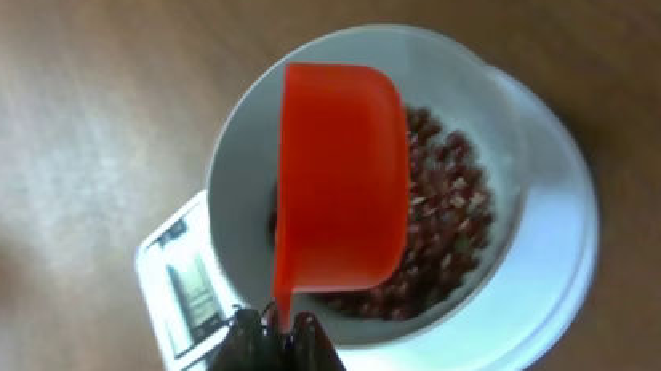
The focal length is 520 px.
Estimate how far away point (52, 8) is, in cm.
48.3
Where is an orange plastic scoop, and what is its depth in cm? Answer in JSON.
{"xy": [344, 171], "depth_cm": 11.5}
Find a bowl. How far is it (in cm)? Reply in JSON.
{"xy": [437, 72], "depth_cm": 20.2}
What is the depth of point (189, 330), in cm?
27.3
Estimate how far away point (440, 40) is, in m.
0.187
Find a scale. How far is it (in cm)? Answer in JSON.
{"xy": [487, 343], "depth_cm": 19.1}
